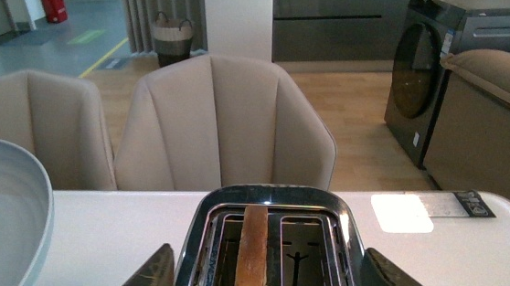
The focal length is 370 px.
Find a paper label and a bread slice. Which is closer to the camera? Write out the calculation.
Paper label: pixel (474, 203), depth: about 65.7 cm
Bread slice: pixel (249, 274), depth: about 24.2 cm
Compare the depths: 24.2 < 65.7
Closer to the camera: bread slice
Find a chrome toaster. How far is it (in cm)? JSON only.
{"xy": [272, 195], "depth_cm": 36.2}
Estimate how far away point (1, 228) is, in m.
0.217
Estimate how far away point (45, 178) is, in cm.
20.9
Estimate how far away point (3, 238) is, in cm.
21.3
